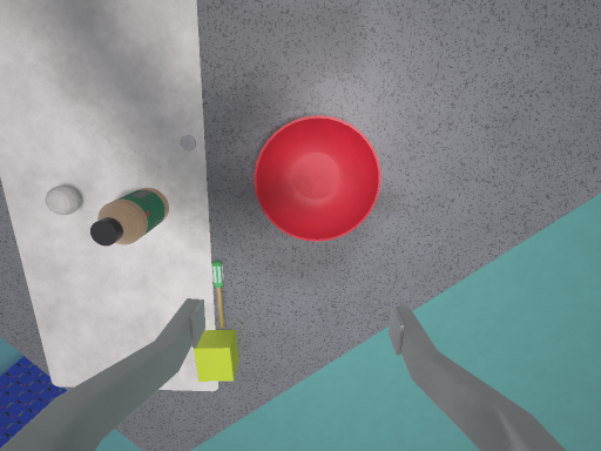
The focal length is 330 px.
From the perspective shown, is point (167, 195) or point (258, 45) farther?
point (167, 195)

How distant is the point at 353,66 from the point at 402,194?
0.605 ft

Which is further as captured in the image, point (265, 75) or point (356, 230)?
point (356, 230)

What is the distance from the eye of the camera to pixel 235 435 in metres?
1.751

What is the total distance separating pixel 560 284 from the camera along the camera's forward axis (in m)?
1.466

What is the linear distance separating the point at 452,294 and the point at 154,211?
1.393 metres

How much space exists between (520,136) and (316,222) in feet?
0.987

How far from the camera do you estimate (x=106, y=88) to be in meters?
0.439

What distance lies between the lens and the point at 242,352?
56.9cm

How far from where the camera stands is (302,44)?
1.384 feet

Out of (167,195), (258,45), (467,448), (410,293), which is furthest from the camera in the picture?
(467,448)

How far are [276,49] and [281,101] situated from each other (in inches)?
2.42

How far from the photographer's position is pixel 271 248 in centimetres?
50.9

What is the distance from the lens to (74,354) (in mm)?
571

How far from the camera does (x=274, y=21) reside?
1.360 feet

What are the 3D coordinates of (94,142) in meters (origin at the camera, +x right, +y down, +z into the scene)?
(-0.283, -0.114, 0.461)

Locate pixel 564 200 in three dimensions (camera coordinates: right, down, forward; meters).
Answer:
(0.380, -0.036, 0.482)
